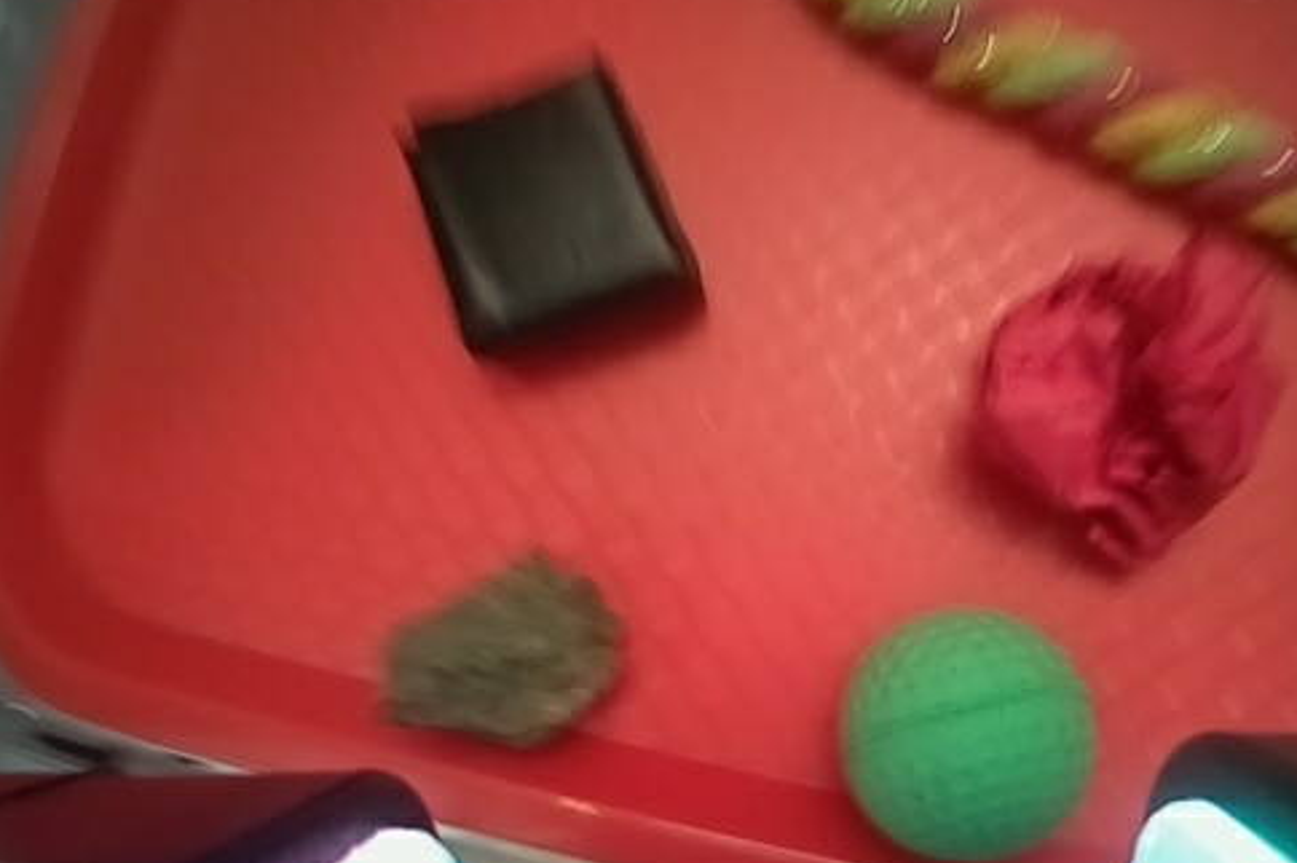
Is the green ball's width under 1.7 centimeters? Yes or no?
No
